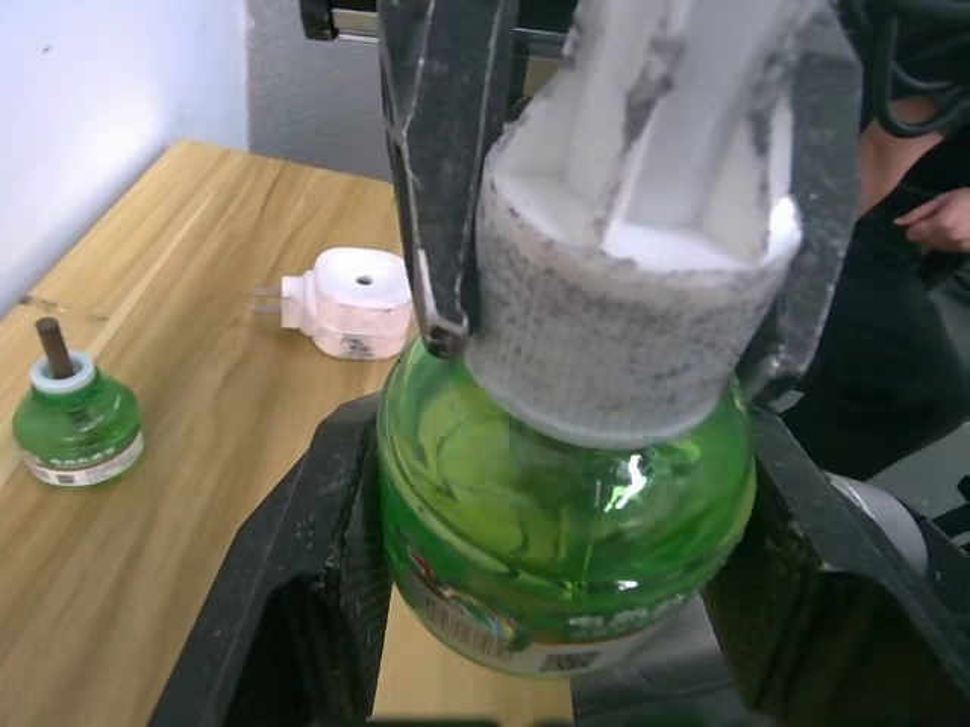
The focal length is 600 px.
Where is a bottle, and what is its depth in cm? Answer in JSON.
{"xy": [543, 553], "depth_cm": 5.7}
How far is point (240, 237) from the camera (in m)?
0.41
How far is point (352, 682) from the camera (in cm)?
6.4
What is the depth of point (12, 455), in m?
0.26
